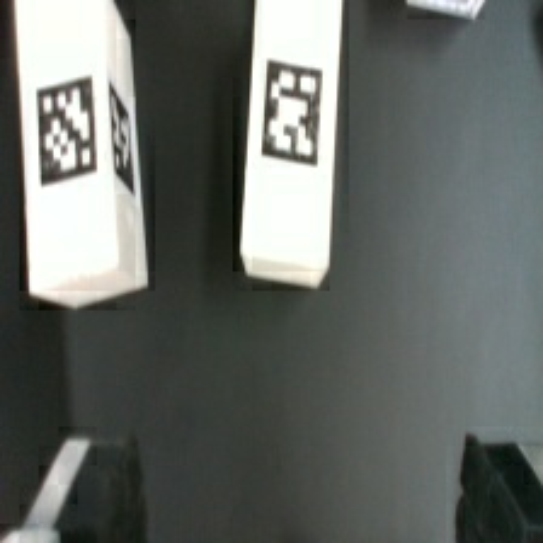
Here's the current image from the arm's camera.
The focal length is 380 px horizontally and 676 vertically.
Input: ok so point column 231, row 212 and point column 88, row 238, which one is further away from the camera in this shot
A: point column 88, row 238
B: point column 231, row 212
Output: B: point column 231, row 212
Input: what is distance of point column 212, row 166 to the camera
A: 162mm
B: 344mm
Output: A: 162mm
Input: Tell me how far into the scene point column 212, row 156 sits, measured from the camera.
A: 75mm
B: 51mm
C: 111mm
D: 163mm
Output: D: 163mm
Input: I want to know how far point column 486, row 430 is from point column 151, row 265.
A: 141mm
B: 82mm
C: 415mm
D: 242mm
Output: A: 141mm
